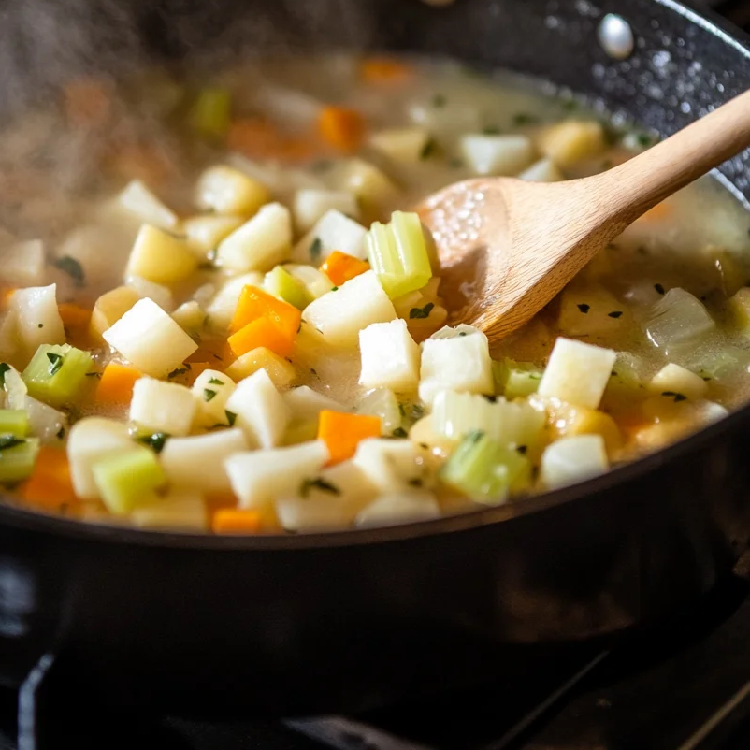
**Question:** What is the distance between the camera and the white potato cube near (x=273, y=472)? Give it in cm. Answer in JSON.
**Answer:** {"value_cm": 37.5}

**Question:** Distance of the diced carrot near (x=265, y=310) from the lens? Give it in cm. Answer in JSON.
**Answer:** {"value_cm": 44.5}

**Question:** Can you tell if the spot at (x=677, y=526) is more than 60 cm away from the camera? Answer in JSON.
**Answer:** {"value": false}

**Question:** What's the distance to the spot at (x=21, y=203) from the camera position? Give it in cm. Answer in JSON.
**Answer:** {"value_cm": 50.4}

**Question:** Any idea how far the white potato cube near (x=273, y=472) is from the diced carrot near (x=265, y=310)? Give it in cm. Answer in JSON.
**Answer:** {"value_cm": 7.6}

**Question:** does the spot at (x=209, y=194) exceed 60 cm in distance from the camera
Answer in JSON.
**Answer:** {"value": false}

**Question:** Depth to the spot at (x=350, y=151), please. Give it in cm. Answer in JSON.
**Answer:** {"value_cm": 53.0}

